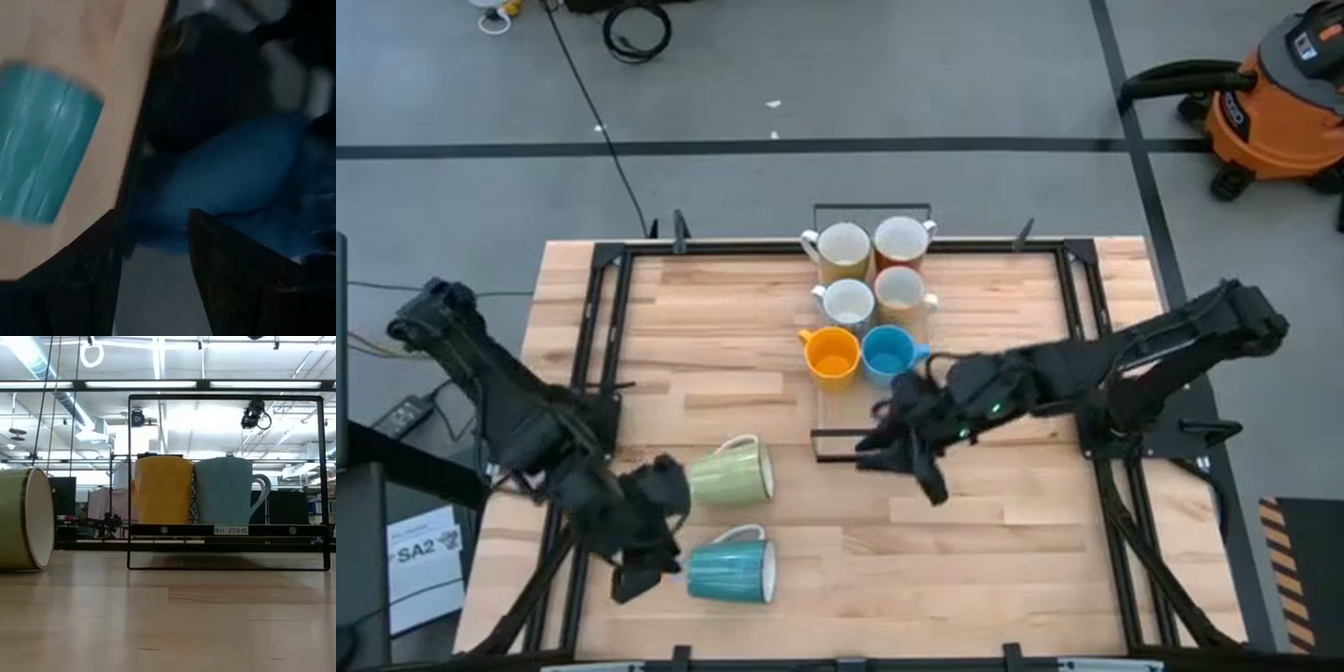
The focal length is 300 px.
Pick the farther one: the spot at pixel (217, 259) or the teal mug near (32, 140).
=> The teal mug near (32, 140)
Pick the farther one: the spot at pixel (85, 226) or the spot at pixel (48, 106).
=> The spot at pixel (85, 226)
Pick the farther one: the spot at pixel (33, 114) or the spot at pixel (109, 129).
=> The spot at pixel (109, 129)
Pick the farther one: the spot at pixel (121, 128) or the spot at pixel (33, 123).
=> The spot at pixel (121, 128)
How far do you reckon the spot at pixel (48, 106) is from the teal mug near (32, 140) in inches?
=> 1.2 inches
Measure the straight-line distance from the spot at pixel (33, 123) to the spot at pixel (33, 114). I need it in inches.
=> 0.3 inches
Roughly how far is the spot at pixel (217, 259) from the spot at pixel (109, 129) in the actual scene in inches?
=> 11.9 inches
